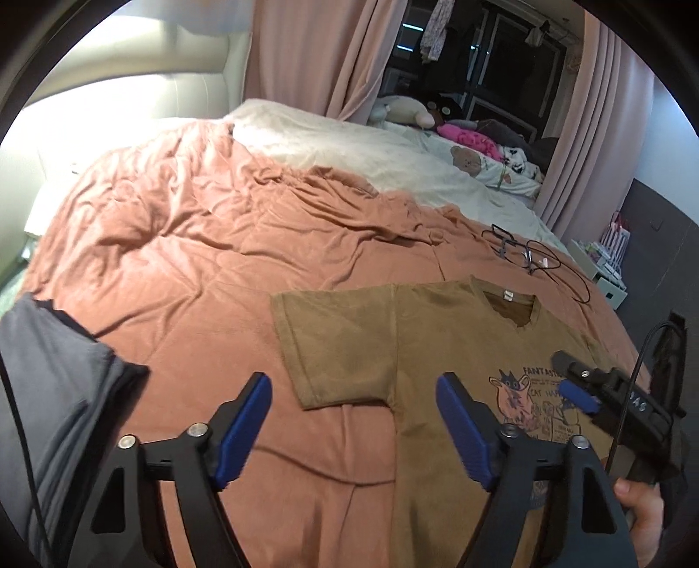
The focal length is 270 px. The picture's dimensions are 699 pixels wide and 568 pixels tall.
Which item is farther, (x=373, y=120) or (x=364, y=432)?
(x=373, y=120)

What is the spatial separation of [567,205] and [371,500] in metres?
1.795

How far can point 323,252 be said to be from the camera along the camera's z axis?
0.469m

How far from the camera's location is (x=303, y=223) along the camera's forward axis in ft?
1.682

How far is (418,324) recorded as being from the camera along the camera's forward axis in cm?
39.3

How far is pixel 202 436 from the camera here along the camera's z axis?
0.067 metres

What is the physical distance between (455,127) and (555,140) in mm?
936

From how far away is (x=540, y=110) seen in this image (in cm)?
145.7

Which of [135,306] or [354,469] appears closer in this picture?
[354,469]

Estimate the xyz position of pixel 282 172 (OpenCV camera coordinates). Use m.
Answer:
(-0.189, -0.360, 0.658)

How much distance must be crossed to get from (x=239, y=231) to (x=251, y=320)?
0.224 m

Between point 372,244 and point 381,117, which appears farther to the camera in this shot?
point 381,117

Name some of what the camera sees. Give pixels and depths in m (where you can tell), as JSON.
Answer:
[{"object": "thin black cable", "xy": [520, 253]}, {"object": "brown T-shirt", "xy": [437, 349], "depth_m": 0.359}, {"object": "cream blanket", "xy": [349, 148], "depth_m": 0.785}, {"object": "grey garment", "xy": [57, 393]}, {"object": "salmon duvet", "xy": [196, 262], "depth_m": 0.396}]

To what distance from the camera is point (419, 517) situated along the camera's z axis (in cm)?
18.8

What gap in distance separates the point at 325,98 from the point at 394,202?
89.8 centimetres

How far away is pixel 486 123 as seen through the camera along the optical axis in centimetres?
124.7

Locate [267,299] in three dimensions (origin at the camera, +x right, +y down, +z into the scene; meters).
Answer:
(-0.120, -0.005, 0.373)

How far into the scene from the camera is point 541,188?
1.212 m
